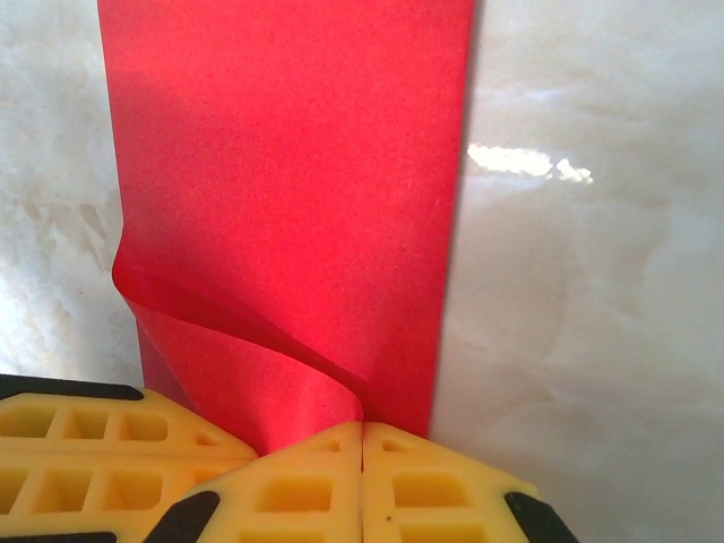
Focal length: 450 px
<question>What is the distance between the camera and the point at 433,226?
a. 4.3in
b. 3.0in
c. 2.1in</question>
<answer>b</answer>
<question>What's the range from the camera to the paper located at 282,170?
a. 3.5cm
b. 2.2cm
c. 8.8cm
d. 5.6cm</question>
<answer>c</answer>
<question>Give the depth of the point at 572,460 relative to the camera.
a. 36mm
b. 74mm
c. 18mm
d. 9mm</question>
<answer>b</answer>
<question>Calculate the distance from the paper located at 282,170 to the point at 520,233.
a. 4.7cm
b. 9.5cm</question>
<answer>a</answer>
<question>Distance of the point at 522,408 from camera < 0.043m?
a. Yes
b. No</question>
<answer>b</answer>
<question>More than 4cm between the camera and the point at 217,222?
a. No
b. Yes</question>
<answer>b</answer>
